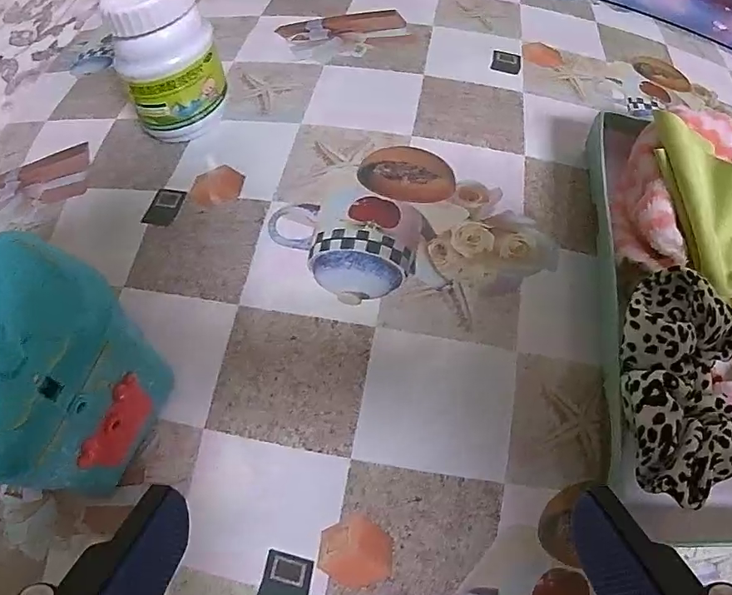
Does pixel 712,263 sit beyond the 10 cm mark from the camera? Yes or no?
Yes
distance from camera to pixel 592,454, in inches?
About 8 in
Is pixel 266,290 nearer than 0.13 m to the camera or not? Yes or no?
No
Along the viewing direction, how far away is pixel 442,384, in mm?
About 222 mm
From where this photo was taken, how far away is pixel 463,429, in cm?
About 21 cm
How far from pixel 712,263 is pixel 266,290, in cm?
About 21 cm
